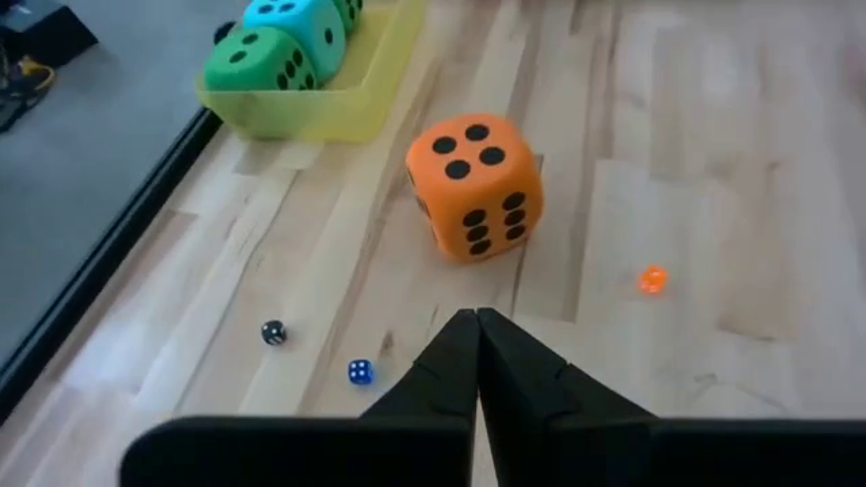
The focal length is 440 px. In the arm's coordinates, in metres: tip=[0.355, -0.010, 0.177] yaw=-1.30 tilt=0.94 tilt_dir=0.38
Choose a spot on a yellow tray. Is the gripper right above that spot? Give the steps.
Yellow tray: at (338, 112)
Going straight down, the gripper lands at: (501, 450)
Error right in the image ≈ -0.127 m
Error up in the image ≈ 0.285 m
Image right, in the arm's axes = (cos(yaw), sin(yaw)) = (cos(-1.30), sin(-1.30)) = (0.267, -0.964)
Image up, in the arm's axes = (-sin(yaw), cos(yaw)) = (0.964, 0.267)
Move = error right × image right + error up × image up = -0.127 × (0.267, -0.964) + 0.285 × (0.964, 0.267) = (0.241, 0.199) m
Goal = tip + move = (0.355, -0.010) + (0.241, 0.199) = (0.596, 0.189) m
Length of the move = √(0.241² + 0.199²) = 0.313 m
Lined up (within 0.02 m)? 0.313 ≥ 0.02, so no
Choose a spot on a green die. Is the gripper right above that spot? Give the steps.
Green die: at (251, 65)
Going straight down, the gripper lands at: (501, 450)
Error right in the image ≈ -0.200 m
Error up in the image ≈ 0.314 m
Image right, in the arm's axes = (cos(yaw), sin(yaw)) = (cos(-1.30), sin(-1.30)) = (0.267, -0.964)
Image up, in the arm's axes = (-sin(yaw), cos(yaw)) = (0.964, 0.267)
Move = error right × image right + error up × image up = -0.200 × (0.267, -0.964) + 0.314 × (0.964, 0.267) = (0.249, 0.277) m
Goal = tip + move = (0.355, -0.010) + (0.249, 0.277) = (0.604, 0.267) m
Length of the move = √(0.249² + 0.277²) = 0.372 m
Lined up (within 0.02 m)? 0.372 ≥ 0.02, so no
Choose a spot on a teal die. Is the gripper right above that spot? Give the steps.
Teal die: at (307, 22)
Going straight down, the gripper lands at: (501, 450)
Error right in the image ≈ -0.160 m
Error up in the image ≈ 0.385 m
Image right, in the arm's axes = (cos(yaw), sin(yaw)) = (cos(-1.30), sin(-1.30)) = (0.267, -0.964)
Image up, in the arm's axes = (-sin(yaw), cos(yaw)) = (0.964, 0.267)
Move = error right × image right + error up × image up = -0.160 × (0.267, -0.964) + 0.385 × (0.964, 0.267) = (0.328, 0.257) m
Goal = tip + move = (0.355, -0.010) + (0.328, 0.257) = (0.683, 0.247) m
Length of the move = √(0.328² + 0.257²) = 0.417 m
Lined up (within 0.02 m)? 0.417 ≥ 0.02, so no
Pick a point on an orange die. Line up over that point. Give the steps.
Orange die: at (470, 160)
Going straight down, the gripper lands at: (501, 450)
Error right in the image ≈ -0.006 m
Error up in the image ≈ 0.166 m
Image right, in the arm's axes = (cos(yaw), sin(yaw)) = (cos(-1.30), sin(-1.30)) = (0.267, -0.964)
Image up, in the arm's axes = (-sin(yaw), cos(yaw)) = (0.964, 0.267)
Move = error right × image right + error up × image up = -0.006 × (0.267, -0.964) + 0.166 × (0.964, 0.267) = (0.158, 0.050) m
Goal = tip + move = (0.355, -0.010) + (0.158, 0.050) = (0.513, 0.040) m
Length of the move = √(0.158² + 0.050²) = 0.166 m
Lined up already (within 0.02 m)? 0.166 ≥ 0.02, so no
